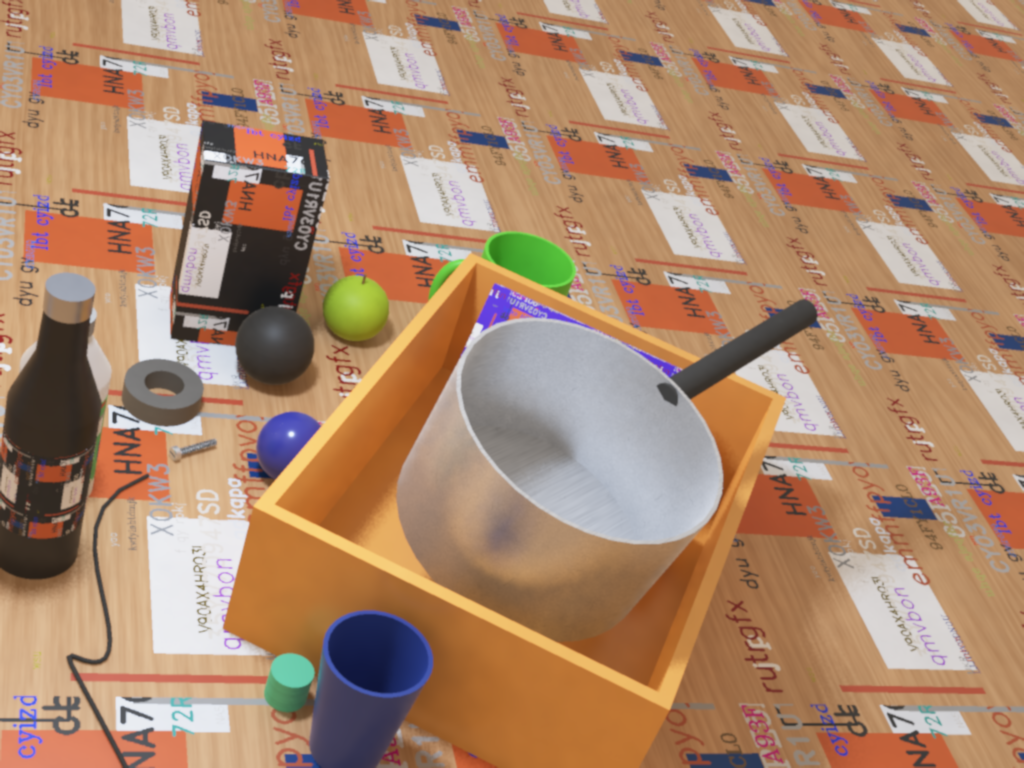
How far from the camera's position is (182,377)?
4.001ft

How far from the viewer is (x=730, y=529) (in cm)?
110.6

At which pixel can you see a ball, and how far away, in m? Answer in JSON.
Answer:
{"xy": [274, 345], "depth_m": 1.231}

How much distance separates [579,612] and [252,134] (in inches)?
19.75

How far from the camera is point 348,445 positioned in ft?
3.697

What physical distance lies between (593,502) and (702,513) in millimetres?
125

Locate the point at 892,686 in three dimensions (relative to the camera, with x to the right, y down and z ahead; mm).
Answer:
(307, 244, 1204)

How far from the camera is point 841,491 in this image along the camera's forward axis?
139.4cm

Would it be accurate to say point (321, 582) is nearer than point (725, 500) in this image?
Yes

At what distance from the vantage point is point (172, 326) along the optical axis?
1.277 metres

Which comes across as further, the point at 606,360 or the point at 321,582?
the point at 606,360

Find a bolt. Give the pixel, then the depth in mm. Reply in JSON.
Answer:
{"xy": [178, 451], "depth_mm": 1163}

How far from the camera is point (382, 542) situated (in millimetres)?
1160

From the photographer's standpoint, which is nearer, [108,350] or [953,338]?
[108,350]

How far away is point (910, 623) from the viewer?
1.273 metres

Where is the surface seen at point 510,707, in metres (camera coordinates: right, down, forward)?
(-0.001, 0.215, 0.992)

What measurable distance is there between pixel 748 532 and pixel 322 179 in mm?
476

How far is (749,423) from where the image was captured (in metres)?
1.281

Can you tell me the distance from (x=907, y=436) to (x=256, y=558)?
0.759 meters
